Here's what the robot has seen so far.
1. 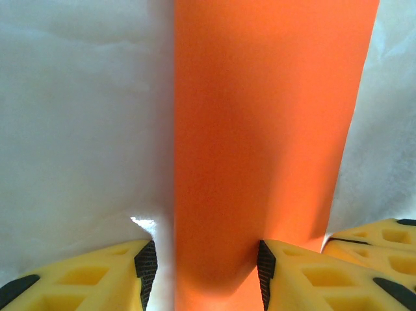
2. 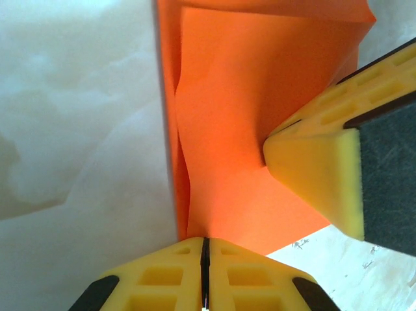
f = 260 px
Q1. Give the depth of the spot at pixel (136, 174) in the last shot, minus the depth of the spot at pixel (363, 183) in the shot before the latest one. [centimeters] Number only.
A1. -6.4

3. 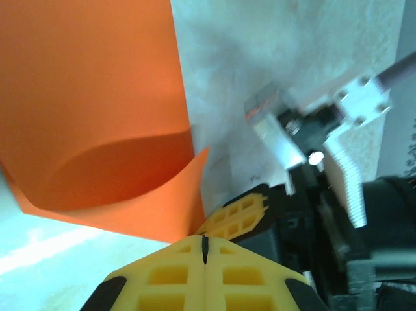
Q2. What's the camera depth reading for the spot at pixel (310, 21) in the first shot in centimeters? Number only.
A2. 8.8

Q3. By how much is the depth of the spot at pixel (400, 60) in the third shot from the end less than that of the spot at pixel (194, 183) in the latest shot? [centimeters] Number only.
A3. 5.5

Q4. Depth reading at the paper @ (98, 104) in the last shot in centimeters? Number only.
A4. 12.3

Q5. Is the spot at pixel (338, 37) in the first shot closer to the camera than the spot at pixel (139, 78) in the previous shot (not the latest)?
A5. No

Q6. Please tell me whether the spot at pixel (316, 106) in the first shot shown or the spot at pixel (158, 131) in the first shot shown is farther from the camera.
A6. spot at pixel (316, 106) in the first shot shown

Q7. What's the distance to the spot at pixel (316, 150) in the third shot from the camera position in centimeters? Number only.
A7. 11.9

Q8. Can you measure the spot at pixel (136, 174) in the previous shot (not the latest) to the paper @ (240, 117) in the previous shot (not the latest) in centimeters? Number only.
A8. 4.1

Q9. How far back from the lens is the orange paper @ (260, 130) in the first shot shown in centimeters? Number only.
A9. 9.3

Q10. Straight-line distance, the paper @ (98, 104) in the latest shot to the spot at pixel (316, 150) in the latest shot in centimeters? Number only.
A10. 10.6

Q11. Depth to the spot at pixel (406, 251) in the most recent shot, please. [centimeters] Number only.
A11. 12.6

